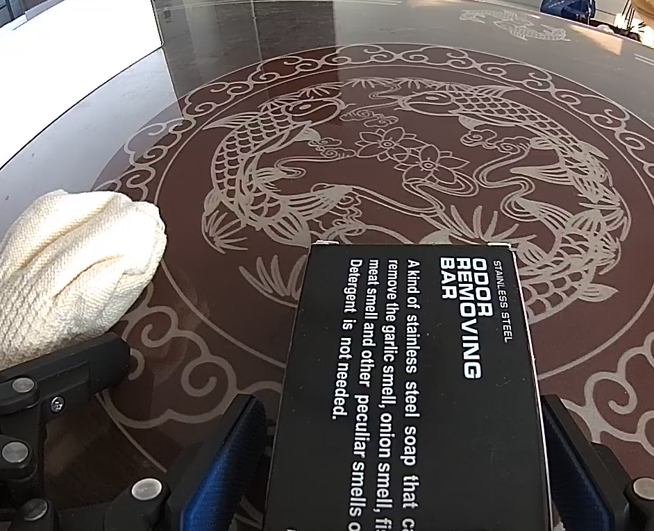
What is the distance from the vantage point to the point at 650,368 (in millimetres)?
112

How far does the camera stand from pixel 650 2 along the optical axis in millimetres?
1061

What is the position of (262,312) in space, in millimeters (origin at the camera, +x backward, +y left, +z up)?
(-150, 23, -16)

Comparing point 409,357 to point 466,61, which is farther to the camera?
point 466,61

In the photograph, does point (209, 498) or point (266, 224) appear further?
point (266, 224)

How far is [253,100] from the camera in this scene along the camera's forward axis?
0.860 feet

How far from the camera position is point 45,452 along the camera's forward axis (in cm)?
12.2

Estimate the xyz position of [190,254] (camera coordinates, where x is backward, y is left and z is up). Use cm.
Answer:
(-17.5, 5.8, 0.5)

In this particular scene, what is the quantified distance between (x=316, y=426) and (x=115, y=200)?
118mm

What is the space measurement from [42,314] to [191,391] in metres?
0.058

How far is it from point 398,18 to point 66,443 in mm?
412

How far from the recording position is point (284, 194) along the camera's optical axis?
19.2cm

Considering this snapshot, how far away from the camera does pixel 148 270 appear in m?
0.150

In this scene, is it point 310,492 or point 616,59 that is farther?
point 616,59

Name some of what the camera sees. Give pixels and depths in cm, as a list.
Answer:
- black box (414, 439): 8.0 cm

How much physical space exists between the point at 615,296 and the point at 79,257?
0.191 meters

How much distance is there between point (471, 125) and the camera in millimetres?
215

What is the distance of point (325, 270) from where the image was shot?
114 mm
